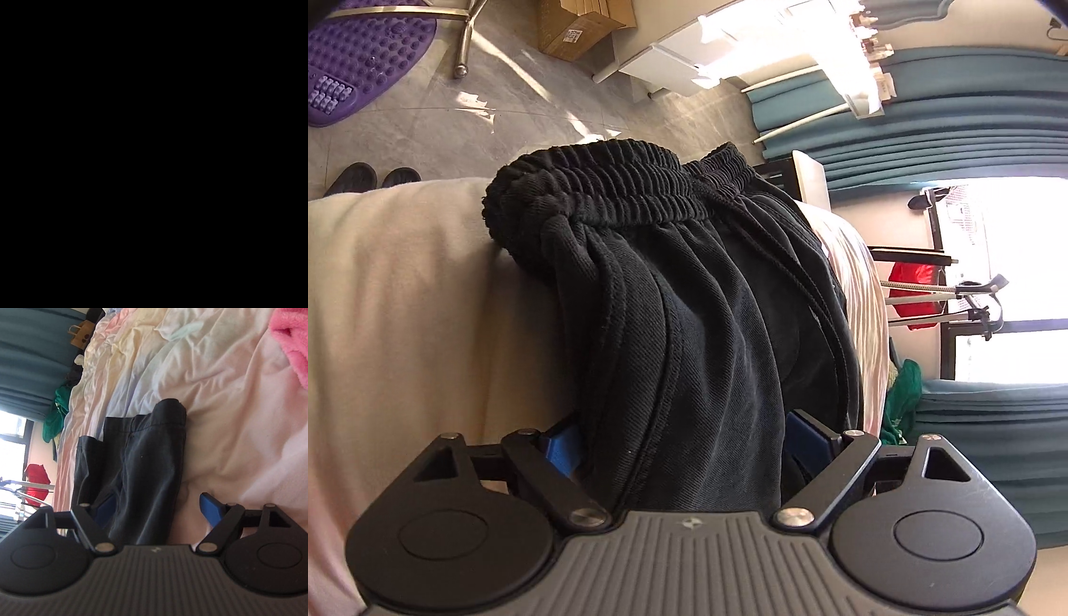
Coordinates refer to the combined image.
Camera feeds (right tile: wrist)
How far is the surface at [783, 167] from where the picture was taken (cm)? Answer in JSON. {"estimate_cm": 129.7}
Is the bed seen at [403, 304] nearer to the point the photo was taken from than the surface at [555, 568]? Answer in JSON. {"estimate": false}
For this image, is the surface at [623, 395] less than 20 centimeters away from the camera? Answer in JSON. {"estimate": true}
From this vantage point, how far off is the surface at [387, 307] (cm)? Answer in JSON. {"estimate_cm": 10.8}
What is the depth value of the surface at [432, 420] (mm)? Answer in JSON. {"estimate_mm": 120}
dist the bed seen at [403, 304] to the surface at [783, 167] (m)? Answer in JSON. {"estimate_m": 1.435}
